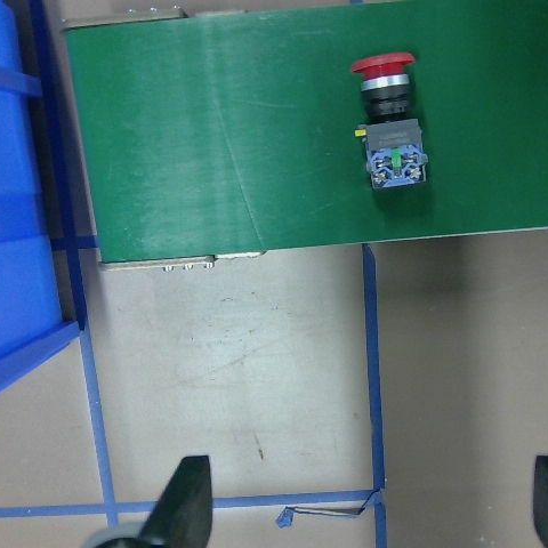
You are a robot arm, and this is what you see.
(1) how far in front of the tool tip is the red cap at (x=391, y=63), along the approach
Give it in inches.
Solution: Approximately 7.5 in.
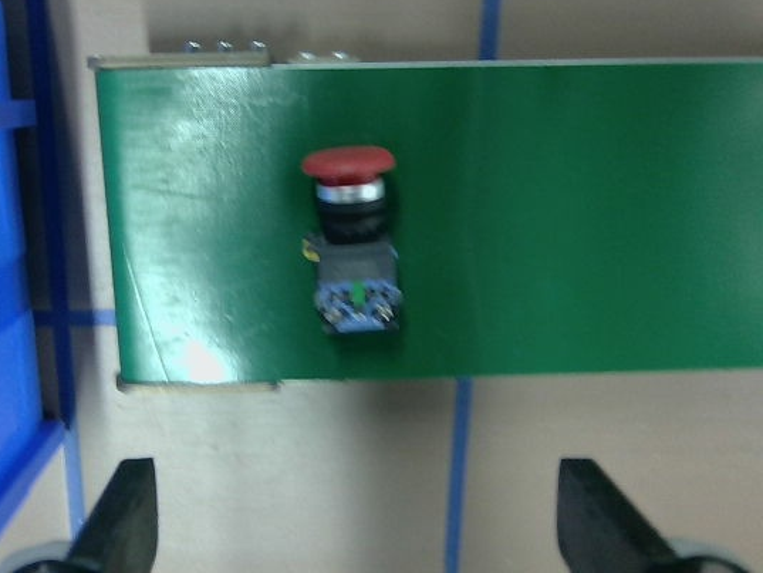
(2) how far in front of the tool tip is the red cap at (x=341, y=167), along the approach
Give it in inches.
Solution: Approximately 5.2 in.
